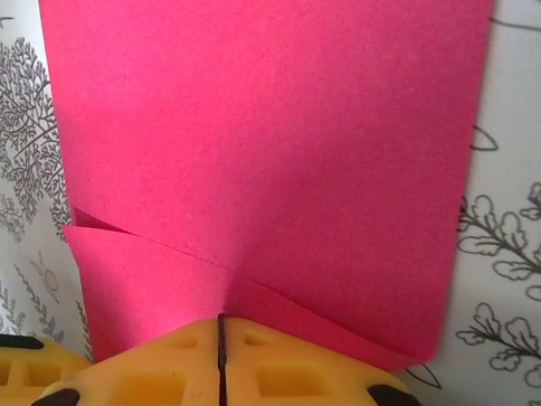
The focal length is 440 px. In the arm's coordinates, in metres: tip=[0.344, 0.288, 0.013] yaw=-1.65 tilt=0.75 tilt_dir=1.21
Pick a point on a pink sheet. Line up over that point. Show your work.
Pink sheet: pixel (266, 66)
Spot straight below the gripper: (226, 335)
Offset right in the picture ~ 0.012 m
Offset up in the picture ~ 0.056 m
Picture right, in the arm's axes = (cos(yaw), sin(yaw)) = (cos(-1.65), sin(-1.65)) = (-0.079, -0.997)
Picture up, in the arm's axes = (-sin(yaw), cos(yaw)) = (0.997, -0.079)
Move = offset right * picture right + offset up * picture up = 0.012 * (-0.079, -0.997) + 0.056 * (0.997, -0.079) = (0.055, -0.016) m
Goal = tip + move = (0.344, 0.288) + (0.055, -0.016) = (0.399, 0.272) m
Length of the move = sqrt(0.055**2 + (-0.016)**2) = 0.057 m
Lined up already (within 0.02 m)? 0.057 >= 0.02, so no
